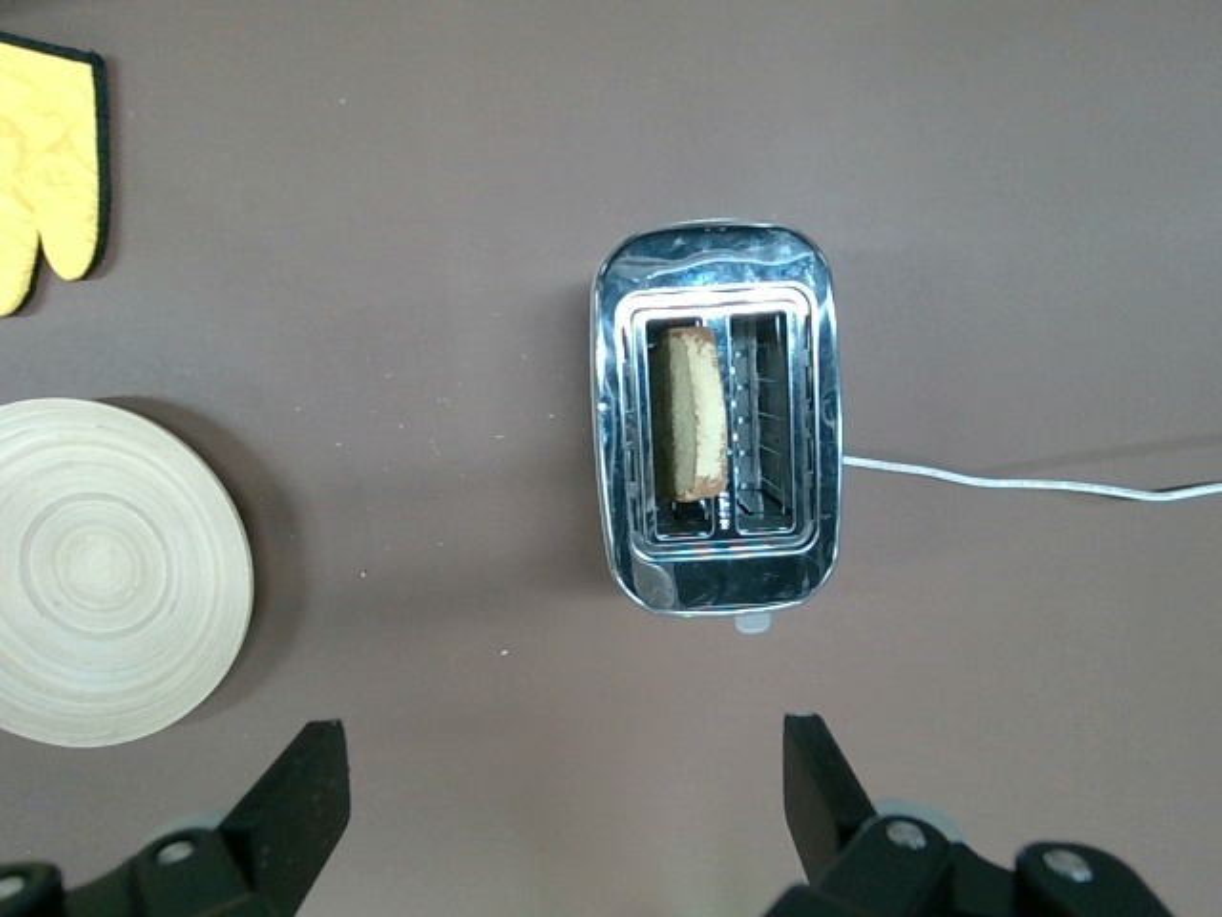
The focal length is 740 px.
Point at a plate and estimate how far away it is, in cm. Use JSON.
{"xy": [125, 549], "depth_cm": 61.7}
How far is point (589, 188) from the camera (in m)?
0.61
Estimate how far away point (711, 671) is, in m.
0.67
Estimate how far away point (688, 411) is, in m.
0.42
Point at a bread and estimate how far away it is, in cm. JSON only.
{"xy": [684, 367], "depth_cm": 42.8}
